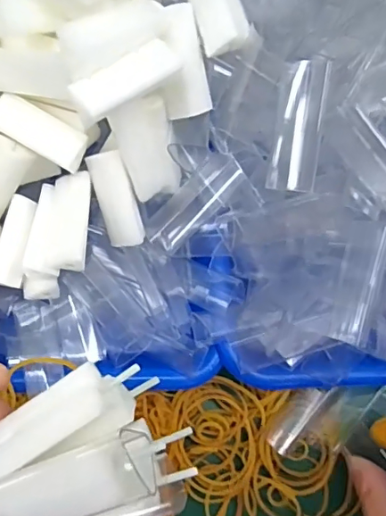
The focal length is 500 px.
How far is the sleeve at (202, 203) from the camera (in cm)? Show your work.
Opposite edges: (235, 159), (154, 246)
Actual span ≈ 5.9 cm
Apparent span = √((235 - 154)² + (246 - 159)²) = 119 px
Depth = focal length · actual span / apparent span = 500 · 5.9 / 119 = 24.8 cm
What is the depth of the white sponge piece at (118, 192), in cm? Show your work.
Opposite edges: (101, 151), (131, 246)
Actual span ≈ 4.7 cm
Apparent span = √((131 - 101)² + (246 - 151)²) = 100 px
Depth = focal length · actual span / apparent span = 500 · 4.7 / 100 = 23.5 cm
